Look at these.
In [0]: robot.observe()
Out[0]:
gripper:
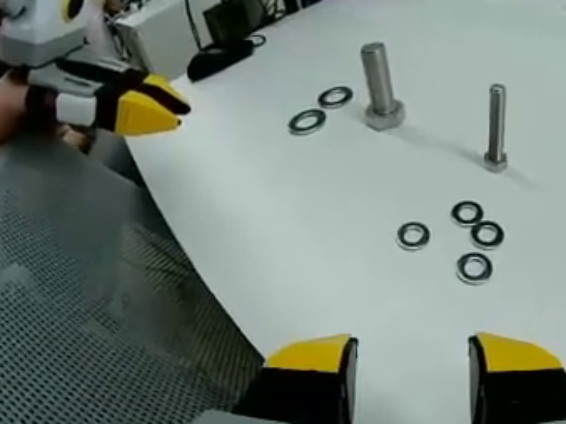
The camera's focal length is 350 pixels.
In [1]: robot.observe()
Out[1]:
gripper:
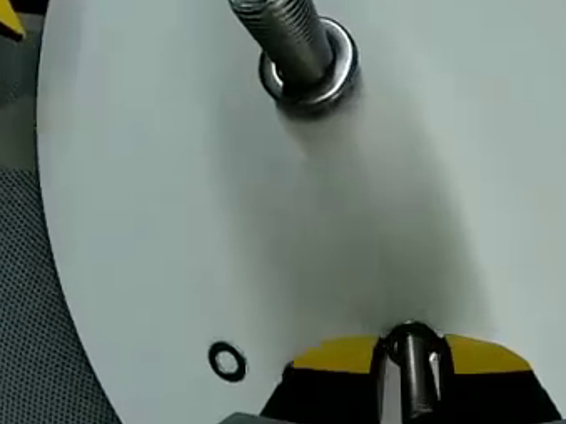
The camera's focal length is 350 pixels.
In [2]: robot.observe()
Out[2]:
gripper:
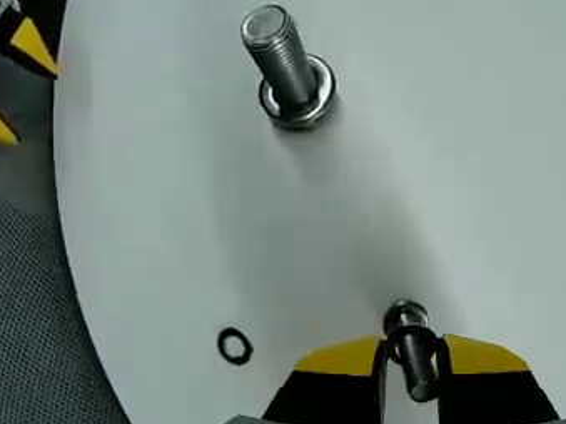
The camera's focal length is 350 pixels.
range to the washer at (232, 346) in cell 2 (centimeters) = 17.1
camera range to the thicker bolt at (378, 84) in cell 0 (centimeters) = 25.1
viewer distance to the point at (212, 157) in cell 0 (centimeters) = 33.6
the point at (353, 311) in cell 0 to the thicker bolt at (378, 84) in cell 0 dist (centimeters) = 17.1
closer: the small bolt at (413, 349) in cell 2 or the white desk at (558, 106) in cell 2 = small bolt
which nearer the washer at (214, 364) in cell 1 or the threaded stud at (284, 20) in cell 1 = threaded stud
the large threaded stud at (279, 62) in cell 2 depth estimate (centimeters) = 12.4
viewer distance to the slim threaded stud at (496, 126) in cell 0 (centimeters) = 17.9
